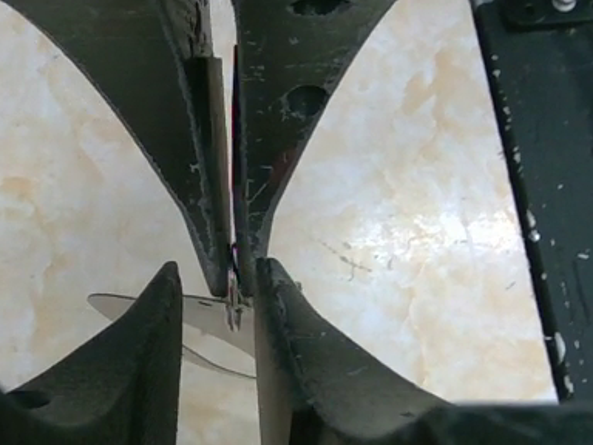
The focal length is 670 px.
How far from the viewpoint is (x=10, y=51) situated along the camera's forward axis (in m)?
0.396

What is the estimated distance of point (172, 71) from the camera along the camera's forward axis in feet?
0.349

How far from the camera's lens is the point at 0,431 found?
0.126 ft

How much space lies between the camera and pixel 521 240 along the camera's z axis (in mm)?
372

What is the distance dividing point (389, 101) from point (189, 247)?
0.479 feet

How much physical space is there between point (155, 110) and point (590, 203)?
0.318m

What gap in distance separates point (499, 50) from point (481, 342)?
0.577ft

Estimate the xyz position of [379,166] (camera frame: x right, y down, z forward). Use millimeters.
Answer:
(45, -32, 383)

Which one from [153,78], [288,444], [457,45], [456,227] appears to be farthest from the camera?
[457,45]

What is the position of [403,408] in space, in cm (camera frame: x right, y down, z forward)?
(1.2, 2.1, 7.8)

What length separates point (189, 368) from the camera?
0.339m

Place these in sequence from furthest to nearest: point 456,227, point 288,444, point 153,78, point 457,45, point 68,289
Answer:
point 457,45 → point 456,227 → point 68,289 → point 153,78 → point 288,444

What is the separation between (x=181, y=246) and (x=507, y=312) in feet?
0.567

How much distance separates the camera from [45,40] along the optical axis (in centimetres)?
40.0

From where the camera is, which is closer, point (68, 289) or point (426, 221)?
point (68, 289)

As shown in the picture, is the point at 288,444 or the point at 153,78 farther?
the point at 153,78

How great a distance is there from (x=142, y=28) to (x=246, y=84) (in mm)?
24

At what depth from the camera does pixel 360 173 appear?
0.380 meters

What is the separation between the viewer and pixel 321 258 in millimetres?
362

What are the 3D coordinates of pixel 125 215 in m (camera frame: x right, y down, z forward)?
(-0.095, -0.004, 0.364)

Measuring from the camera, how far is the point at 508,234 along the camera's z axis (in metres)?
0.373

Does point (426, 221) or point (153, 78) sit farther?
point (426, 221)

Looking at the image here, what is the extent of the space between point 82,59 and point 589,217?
0.335 m
